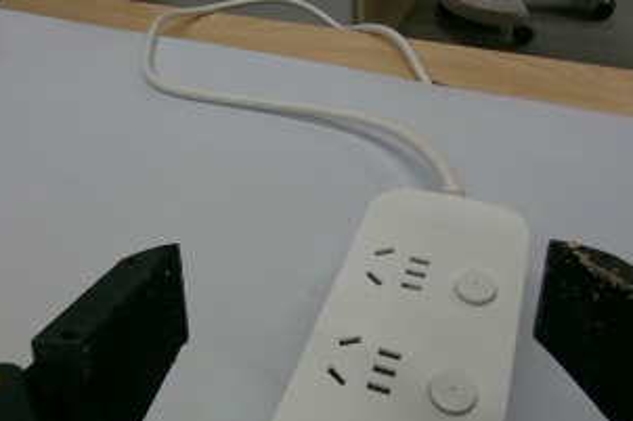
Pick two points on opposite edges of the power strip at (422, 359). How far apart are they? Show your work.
Actual size ≈ 6.7 cm
Edges: (308, 343), (510, 372)
Size in pixels = √((510 - 308)² + (372 - 343)²) = 204 px
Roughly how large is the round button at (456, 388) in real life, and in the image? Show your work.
Actual size ≈ 1.4 cm
Edges: (437, 407), (467, 378)
Size in pixels = √((467 - 437)² + (407 - 378)²) = 42 px
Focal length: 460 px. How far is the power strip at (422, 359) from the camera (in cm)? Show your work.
Distance = focal length × actual size / size in pixels = 460 × 6.7 / 204 = 15.1 cm
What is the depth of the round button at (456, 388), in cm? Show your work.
Distance = focal length × actual size / size in pixels = 460 × 1.4 / 42 = 15.3 cm
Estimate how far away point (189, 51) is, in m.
0.38
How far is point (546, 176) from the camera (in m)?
0.24
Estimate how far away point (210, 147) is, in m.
0.29
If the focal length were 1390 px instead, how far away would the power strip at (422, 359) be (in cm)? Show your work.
Distance = focal length × actual size / size in pixels = 1390 × 6.7 / 204 = 45.7 cm
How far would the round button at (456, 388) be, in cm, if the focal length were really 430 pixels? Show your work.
Distance = focal length × actual size / size in pixels = 430 × 1.4 / 42 = 14.3 cm
